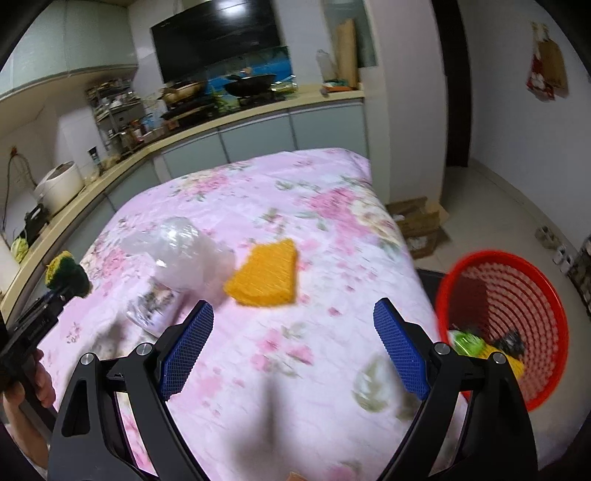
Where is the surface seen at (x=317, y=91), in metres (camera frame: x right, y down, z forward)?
(0.150, -0.964, 1.206)

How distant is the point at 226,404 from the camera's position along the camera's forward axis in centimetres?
14.0

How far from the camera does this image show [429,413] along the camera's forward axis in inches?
1.62

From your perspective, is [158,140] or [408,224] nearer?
[408,224]

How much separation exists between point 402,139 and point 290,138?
540mm

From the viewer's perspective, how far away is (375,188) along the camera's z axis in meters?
1.166

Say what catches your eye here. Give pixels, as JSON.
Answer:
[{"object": "red basket", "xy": [517, 296]}]

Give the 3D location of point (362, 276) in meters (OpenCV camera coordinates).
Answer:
(0.066, 0.031, 0.209)

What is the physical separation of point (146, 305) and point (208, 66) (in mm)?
1665

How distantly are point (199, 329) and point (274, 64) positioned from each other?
1677mm

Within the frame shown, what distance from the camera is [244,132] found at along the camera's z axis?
3.348 feet

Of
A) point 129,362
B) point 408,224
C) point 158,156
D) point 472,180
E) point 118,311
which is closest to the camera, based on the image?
point 129,362

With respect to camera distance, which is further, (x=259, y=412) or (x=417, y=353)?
(x=259, y=412)

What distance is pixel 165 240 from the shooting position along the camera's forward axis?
17.8 cm

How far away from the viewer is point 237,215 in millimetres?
348

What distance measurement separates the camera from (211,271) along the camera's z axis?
20.5 cm

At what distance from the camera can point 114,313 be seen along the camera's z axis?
0.235 metres

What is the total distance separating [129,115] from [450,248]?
2.221m
